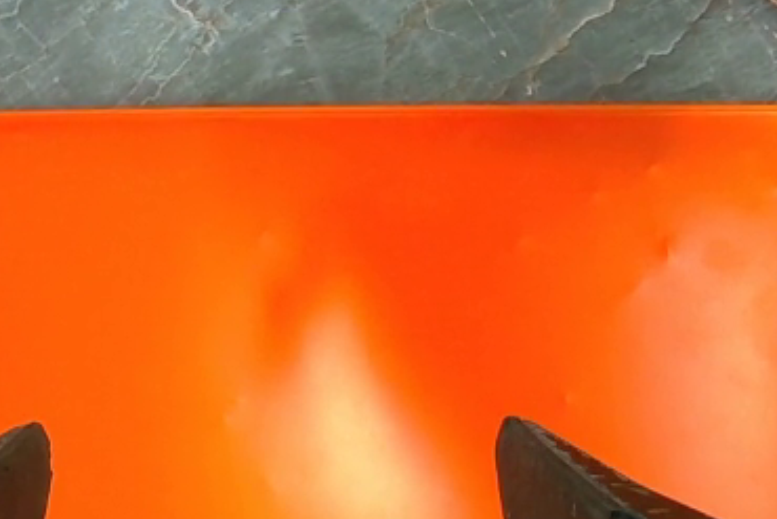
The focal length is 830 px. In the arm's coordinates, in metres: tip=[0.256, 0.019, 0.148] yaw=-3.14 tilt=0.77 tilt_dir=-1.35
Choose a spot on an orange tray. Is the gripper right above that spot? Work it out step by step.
Orange tray: at (271, 322)
Going straight down, the gripper lands at: (357, 336)
Offset right in the image ≈ -0.030 m
Offset up in the image ≈ 0.005 m
Image right, in the arm's axes = (cos(yaw), sin(yaw)) = (cos(-3.14), sin(-3.14)) = (-1.000, -0.002)
Image up, in the arm's axes = (-sin(yaw), cos(yaw)) = (0.002, -1.000)
Move = offset right * image right + offset up * image up = -0.030 * (-1.000, -0.002) + 0.005 * (0.002, -1.000) = (0.030, -0.005) m
New position = tip + move = (0.256, 0.019) + (0.030, -0.005) = (0.286, 0.014) m
Distance to move = sqrt(0.030^2 + (-0.005)^2) = 0.030 m
Lined up (within 0.02 m)? 0.030 >= 0.02, so no
